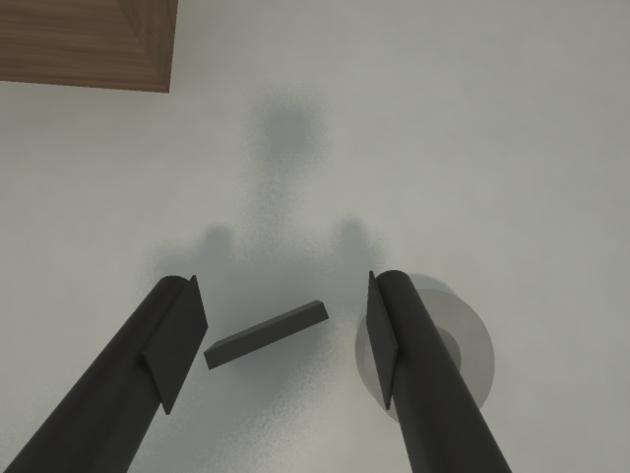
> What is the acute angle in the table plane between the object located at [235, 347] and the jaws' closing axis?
21°.
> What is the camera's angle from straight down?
12°.
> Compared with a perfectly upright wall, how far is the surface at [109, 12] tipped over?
0°.
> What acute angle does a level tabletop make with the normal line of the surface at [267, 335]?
90°.
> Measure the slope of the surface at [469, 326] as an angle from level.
0°.
